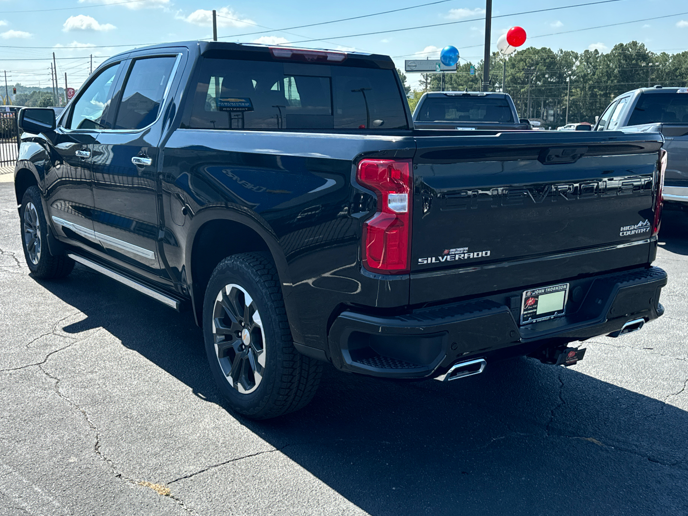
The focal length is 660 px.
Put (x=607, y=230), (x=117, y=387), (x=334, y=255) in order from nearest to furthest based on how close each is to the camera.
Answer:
(x=334, y=255)
(x=607, y=230)
(x=117, y=387)

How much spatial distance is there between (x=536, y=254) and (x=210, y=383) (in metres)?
2.18

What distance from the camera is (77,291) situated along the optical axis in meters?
6.16

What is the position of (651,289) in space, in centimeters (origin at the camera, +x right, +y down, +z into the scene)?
(161, 16, 347)

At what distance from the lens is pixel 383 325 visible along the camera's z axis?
2.71 m

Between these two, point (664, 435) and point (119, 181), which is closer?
point (664, 435)

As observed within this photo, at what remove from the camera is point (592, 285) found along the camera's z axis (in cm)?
337

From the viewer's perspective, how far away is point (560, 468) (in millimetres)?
3164

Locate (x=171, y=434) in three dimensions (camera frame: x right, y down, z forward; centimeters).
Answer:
(-89, 91, 343)

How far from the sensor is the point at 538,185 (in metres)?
3.03

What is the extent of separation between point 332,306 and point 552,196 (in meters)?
1.15

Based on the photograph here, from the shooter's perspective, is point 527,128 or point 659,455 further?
point 527,128

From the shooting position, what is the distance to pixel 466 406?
385 cm

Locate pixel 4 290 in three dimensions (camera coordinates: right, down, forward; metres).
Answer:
(-3.14, 0.30, 6.14)

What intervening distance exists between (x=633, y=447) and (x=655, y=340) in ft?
6.28

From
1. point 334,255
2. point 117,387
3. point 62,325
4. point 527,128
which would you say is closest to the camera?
point 334,255

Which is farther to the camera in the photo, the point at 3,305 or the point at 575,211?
the point at 3,305

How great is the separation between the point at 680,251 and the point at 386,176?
7.23m

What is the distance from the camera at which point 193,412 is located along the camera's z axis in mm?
3697

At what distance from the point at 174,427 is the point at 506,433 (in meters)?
1.75

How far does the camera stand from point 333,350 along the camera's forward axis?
2.92 m

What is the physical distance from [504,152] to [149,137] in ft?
7.72

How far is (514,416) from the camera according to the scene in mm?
3722
